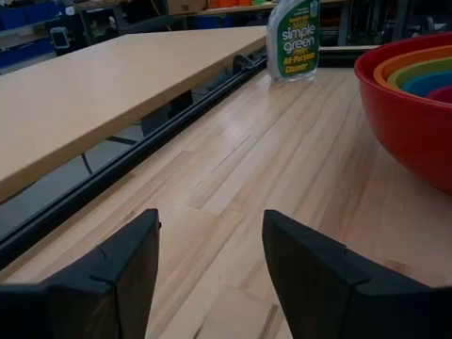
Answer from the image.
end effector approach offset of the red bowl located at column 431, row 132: 12 centimeters
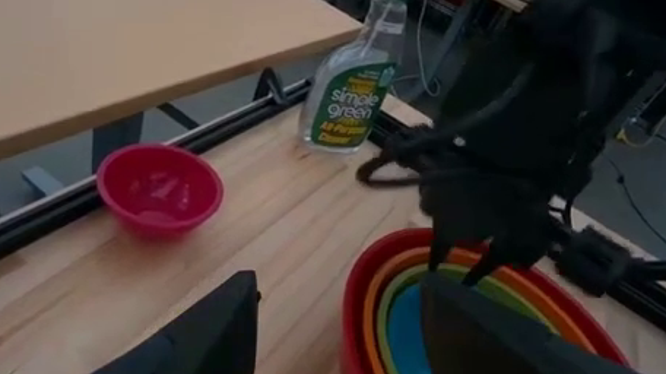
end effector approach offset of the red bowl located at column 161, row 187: 39 centimeters
